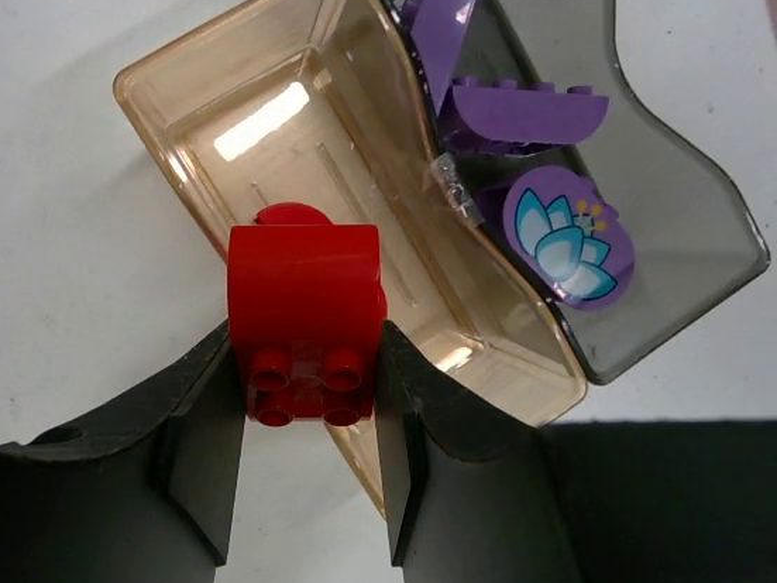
Q1. In a straight line, how far is the orange bin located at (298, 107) from the fingertips? Answer in a sentence.
A1. The distance separating the orange bin from the fingertips is 0.110 meters.

Q2. How far is the round purple lego displaced sideways from the gripper fingers? Answer in a sentence.
A2. To line the gripper up with the round purple lego, it needs to move 0.094 meters to the right.

Q3. Still short of the round purple lego after the jaws advance 0.1 meters straight ahead? Return a boolean.
A3. false

Q4. What's the fingertip-to-target distance if the target is the dark grey container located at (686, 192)? Reply in plain English.
A4. Straight-line range from the fingertips to the dark grey container: 0.152 meters.

Q5. distance camera the red brick
Answer in a sentence.
A5. The range from the camera to the red brick is 0.114 meters.

